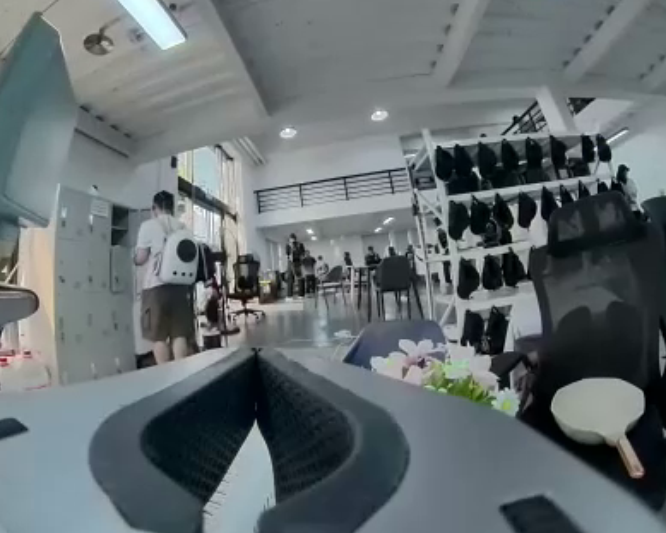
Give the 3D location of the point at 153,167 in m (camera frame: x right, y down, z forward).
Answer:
(-2.591, -1.426, 2.974)

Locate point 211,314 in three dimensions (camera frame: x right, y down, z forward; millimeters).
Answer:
(-1967, 859, 3997)

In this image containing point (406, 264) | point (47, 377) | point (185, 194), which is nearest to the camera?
point (47, 377)

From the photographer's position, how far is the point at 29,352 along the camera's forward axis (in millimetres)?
1166

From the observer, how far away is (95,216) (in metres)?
1.606

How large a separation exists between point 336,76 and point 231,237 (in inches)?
131.52

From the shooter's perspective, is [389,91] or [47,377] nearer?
[47,377]

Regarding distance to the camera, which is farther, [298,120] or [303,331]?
[303,331]

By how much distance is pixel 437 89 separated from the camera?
2438 mm

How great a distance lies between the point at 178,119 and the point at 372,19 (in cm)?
231.7

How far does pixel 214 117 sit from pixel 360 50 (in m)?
1.716

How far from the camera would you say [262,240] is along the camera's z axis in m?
4.956

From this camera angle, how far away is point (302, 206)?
4.808m

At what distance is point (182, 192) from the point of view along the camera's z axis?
144.70 inches

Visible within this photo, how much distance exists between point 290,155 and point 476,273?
4119mm

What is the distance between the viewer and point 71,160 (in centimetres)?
159.4

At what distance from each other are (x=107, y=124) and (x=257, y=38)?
2.100 meters

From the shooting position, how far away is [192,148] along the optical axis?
2.612 metres

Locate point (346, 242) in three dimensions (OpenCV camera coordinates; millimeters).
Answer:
(285, -480, 5343)

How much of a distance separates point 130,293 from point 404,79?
366.2cm

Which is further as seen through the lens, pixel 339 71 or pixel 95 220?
pixel 339 71

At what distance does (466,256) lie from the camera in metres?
1.897

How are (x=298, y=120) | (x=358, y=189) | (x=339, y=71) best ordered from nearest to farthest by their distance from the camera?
(x=339, y=71) → (x=298, y=120) → (x=358, y=189)
